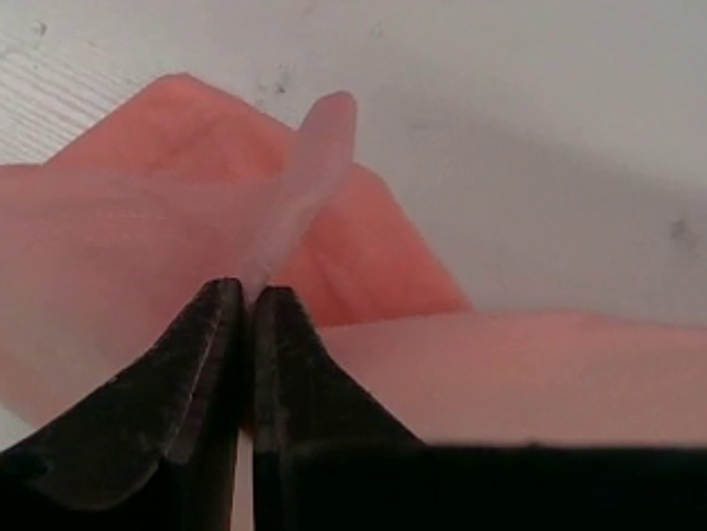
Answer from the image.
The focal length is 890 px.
Q1. The surface at [491, 355] is how far from the camera?
A1. roughly 14.4 in

Q2. Looking from the camera, how much further away is the surface at [538, 66] than the surface at [563, 482]?
A2. roughly 13.7 in

Q3. Distance between the surface at [177, 148] and the surface at [98, 41] please
A3. roughly 2.1 in

Q4. Between the surface at [491, 355] and the surface at [563, 482], what's the distance?
A4. roughly 13.1 in

Q5. How do the surface at [626, 202] and the surface at [98, 41] compare, which is closer to the camera?
A5. the surface at [98, 41]

